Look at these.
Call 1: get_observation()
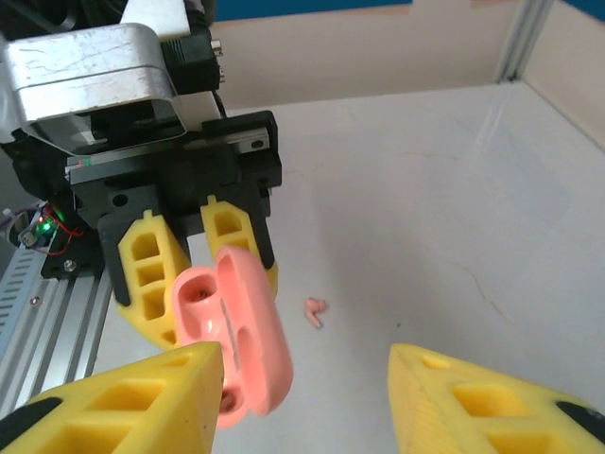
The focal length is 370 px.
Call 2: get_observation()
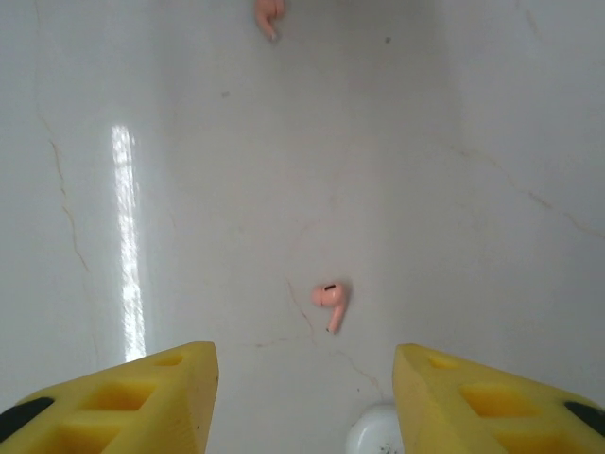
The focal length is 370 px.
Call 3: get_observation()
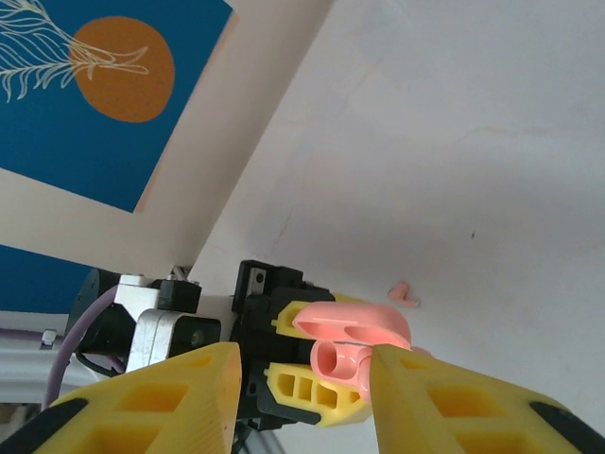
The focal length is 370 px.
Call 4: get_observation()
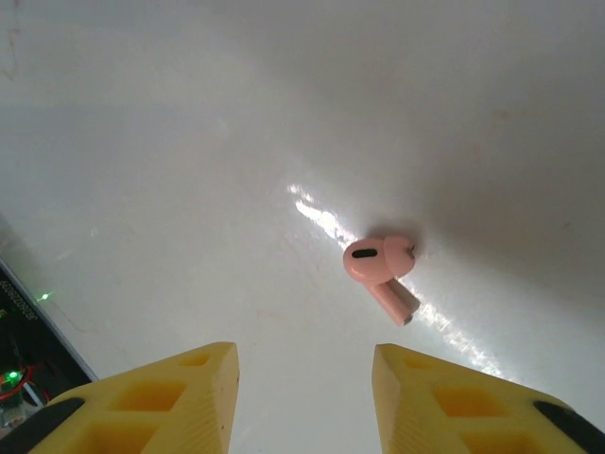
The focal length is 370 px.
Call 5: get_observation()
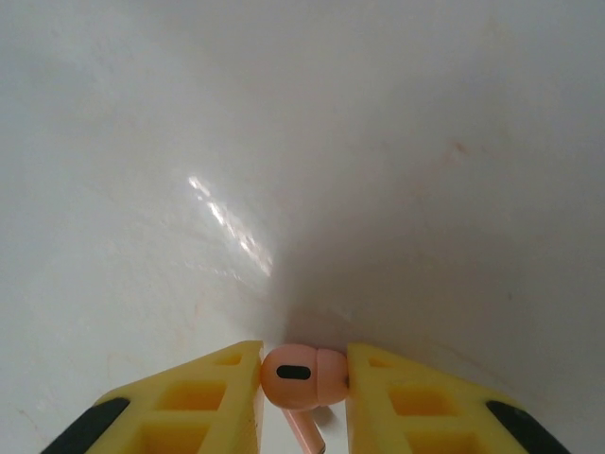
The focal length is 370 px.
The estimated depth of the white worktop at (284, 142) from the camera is 3 inches.
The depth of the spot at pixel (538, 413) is 3 inches.
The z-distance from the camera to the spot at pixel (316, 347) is 4 inches.
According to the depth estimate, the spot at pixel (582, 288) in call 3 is 11 inches from the camera.
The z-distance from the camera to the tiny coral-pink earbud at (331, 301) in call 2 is 9 inches.
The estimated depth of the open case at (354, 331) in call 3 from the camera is 6 inches.
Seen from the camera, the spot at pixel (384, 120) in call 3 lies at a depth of 19 inches.
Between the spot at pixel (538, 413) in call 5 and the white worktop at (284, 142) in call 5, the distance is 3 inches.
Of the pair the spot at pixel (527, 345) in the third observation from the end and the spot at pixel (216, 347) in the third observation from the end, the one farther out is the spot at pixel (527, 345) in the third observation from the end.
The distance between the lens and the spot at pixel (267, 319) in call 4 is 6 inches.
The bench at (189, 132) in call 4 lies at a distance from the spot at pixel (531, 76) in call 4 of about 5 inches.
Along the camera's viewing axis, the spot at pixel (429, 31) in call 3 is 18 inches out.
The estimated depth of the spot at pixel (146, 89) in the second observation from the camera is 10 inches.
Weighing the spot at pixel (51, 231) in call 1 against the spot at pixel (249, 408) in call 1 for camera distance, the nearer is the spot at pixel (249, 408) in call 1.
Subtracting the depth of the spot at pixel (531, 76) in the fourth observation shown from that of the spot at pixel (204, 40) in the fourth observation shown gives 2 inches.
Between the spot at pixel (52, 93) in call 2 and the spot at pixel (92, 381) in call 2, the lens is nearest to the spot at pixel (92, 381) in call 2.
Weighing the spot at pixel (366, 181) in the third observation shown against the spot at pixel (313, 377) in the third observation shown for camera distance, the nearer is the spot at pixel (313, 377) in the third observation shown.
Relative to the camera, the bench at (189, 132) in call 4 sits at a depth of 6 inches.
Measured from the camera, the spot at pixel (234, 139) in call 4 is 6 inches away.
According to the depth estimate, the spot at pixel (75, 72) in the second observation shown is 10 inches from the camera.
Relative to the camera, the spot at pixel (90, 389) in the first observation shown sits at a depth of 3 inches.
